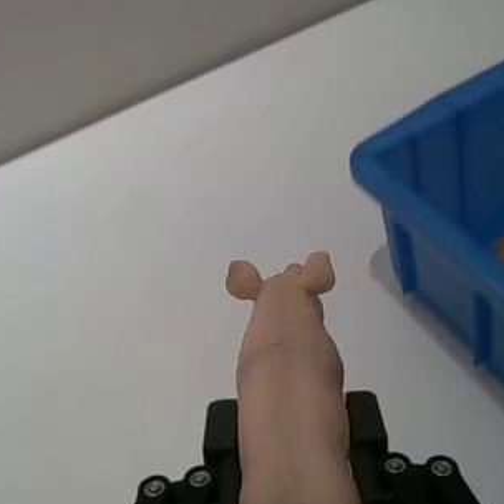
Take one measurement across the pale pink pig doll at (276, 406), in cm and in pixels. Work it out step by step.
Actual size ≈ 2.5 cm
Edge pixels: (240, 410), (342, 401)
Size in the image = sqrt((342 - 240)^2 + (410 - 401)^2) = 102 px
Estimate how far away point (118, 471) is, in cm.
25.0
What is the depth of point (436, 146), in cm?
25.9
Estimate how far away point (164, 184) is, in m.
0.38
